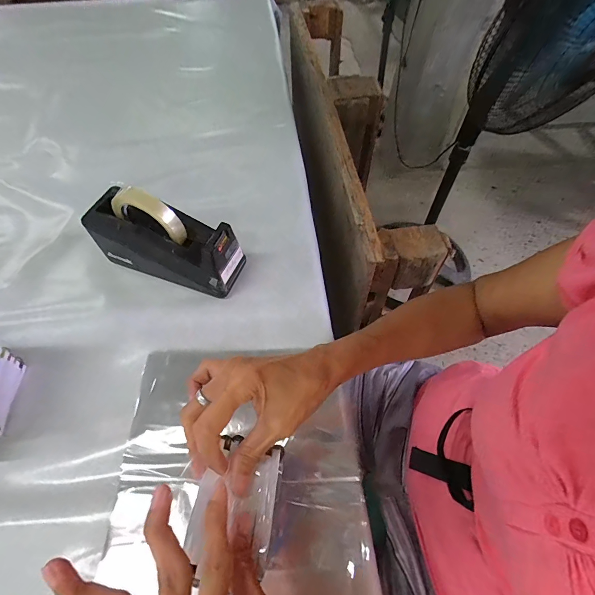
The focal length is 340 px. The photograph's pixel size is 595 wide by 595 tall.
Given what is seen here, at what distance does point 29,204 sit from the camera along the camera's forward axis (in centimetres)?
59.4

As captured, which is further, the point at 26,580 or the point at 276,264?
the point at 276,264

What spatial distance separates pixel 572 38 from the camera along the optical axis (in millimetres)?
594

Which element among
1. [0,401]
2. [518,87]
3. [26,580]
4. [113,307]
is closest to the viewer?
[26,580]

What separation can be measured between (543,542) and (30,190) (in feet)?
2.721

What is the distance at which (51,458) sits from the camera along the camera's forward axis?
387 mm

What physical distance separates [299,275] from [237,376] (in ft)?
1.006

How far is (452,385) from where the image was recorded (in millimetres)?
471

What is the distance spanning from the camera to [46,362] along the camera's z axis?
450mm

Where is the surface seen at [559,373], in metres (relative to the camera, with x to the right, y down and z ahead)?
(0.159, 0.046, 0.210)

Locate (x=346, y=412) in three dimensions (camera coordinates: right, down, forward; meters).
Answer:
(0.060, 0.141, 0.422)

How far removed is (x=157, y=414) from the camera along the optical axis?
1.349ft

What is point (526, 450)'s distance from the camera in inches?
9.04

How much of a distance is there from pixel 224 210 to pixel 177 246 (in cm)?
15.7

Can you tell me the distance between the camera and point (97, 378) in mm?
440

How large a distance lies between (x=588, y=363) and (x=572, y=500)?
80 mm

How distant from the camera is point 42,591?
1.030 feet

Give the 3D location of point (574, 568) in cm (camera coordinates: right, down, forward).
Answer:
(15.8, 15.5, 19.7)

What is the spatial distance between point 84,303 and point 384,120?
2.132 metres

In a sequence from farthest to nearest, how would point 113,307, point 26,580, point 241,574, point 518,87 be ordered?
1. point 518,87
2. point 113,307
3. point 26,580
4. point 241,574

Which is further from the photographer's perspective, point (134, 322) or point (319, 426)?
point (134, 322)

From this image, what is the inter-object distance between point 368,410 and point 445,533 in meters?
0.190

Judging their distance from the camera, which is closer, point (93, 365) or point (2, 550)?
point (2, 550)
